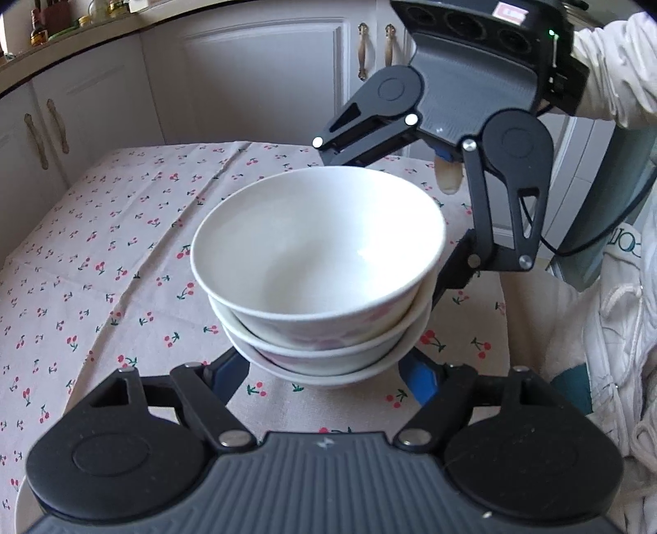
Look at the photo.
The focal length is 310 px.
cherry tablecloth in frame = yes
